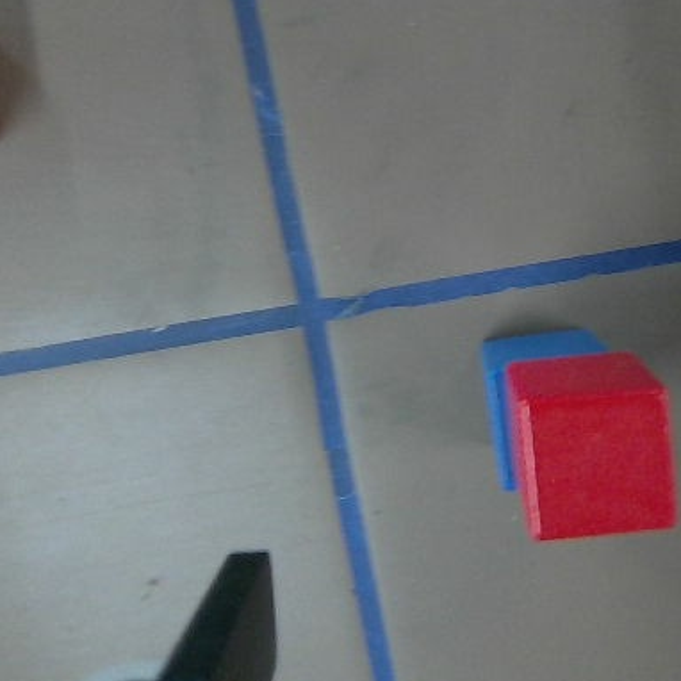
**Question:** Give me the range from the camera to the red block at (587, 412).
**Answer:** Approx. 10.2 inches.

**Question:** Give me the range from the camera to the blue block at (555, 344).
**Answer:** Approx. 13.1 inches.

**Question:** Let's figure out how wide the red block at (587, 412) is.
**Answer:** Approx. 1.9 inches.

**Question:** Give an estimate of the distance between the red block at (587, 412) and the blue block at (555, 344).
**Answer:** Approx. 3.0 inches.

